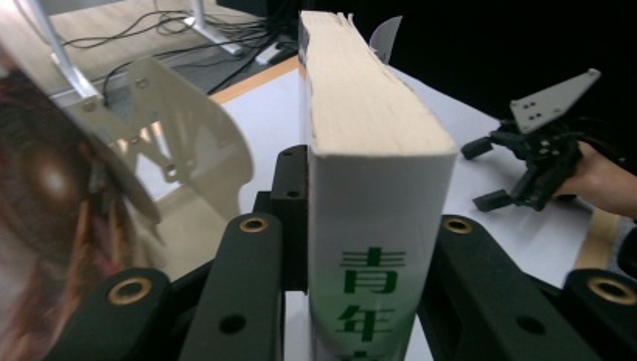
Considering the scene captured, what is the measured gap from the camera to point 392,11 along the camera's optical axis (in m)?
1.470

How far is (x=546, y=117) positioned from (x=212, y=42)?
1.942m

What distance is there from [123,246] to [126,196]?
0.068m

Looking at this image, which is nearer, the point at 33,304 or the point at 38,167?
the point at 33,304

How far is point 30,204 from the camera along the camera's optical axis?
18.1 centimetres

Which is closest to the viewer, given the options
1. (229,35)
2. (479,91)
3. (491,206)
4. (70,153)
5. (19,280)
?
(19,280)

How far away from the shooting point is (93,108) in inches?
10.82

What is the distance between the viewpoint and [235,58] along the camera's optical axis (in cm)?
185.0

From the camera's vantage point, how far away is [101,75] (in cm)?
163.0

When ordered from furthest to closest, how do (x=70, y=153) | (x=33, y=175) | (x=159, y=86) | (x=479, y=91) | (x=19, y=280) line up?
(x=479, y=91)
(x=159, y=86)
(x=70, y=153)
(x=33, y=175)
(x=19, y=280)

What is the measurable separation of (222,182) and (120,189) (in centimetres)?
9.0

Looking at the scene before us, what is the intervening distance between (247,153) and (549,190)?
0.341 metres

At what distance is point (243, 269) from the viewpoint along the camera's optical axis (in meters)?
0.062

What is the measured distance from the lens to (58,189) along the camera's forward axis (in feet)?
0.678

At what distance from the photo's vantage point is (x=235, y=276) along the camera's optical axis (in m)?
0.060

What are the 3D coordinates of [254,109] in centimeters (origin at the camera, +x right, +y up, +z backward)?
(-10.1, 11.1, -52.5)

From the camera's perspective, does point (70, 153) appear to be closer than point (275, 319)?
No

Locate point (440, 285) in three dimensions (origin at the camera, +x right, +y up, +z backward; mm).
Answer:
(26, -23, -72)

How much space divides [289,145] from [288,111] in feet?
0.238

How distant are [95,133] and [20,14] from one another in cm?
243.1

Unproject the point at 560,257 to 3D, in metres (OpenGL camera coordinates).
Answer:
(0.284, -0.091, -0.398)

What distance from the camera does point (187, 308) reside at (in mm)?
70

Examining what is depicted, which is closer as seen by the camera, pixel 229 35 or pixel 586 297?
pixel 586 297
